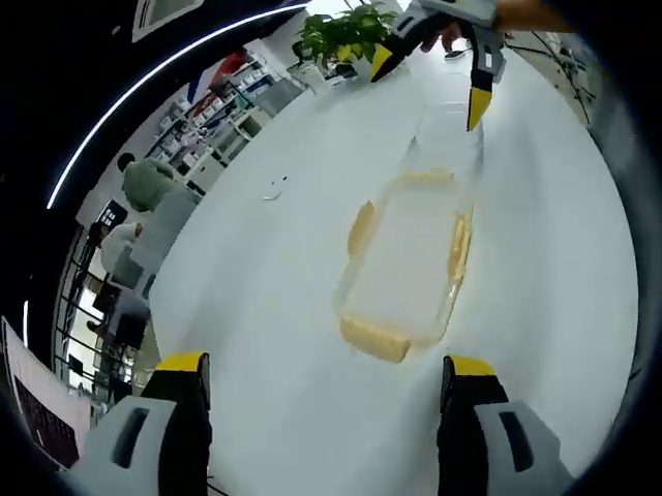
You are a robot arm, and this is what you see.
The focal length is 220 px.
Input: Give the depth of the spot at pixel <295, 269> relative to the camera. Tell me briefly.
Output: The range from the camera to the spot at pixel <295, 269> is 0.275 m.
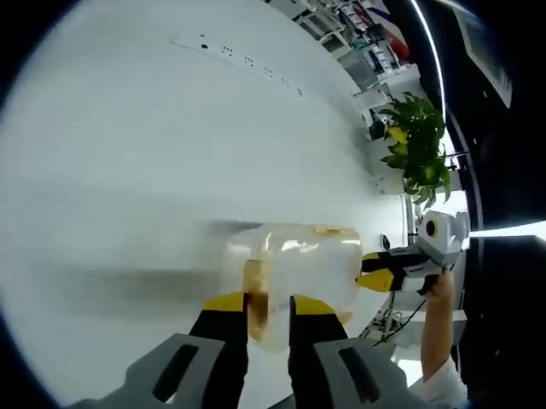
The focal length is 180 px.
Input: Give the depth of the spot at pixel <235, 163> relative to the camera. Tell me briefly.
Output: The range from the camera to the spot at pixel <235, 163> is 0.181 m.
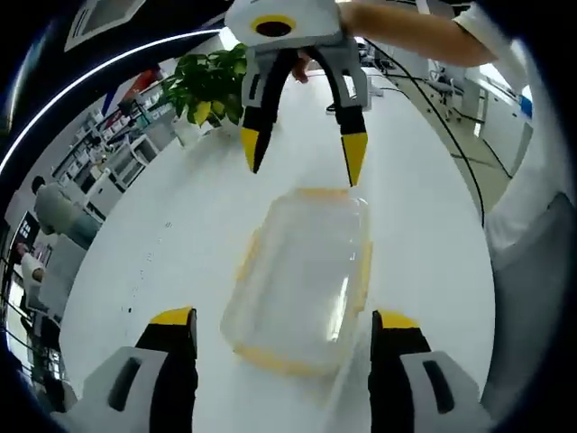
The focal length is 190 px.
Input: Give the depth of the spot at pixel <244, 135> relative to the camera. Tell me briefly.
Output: The range from the camera to the spot at pixel <244, 135> is 0.169 m.
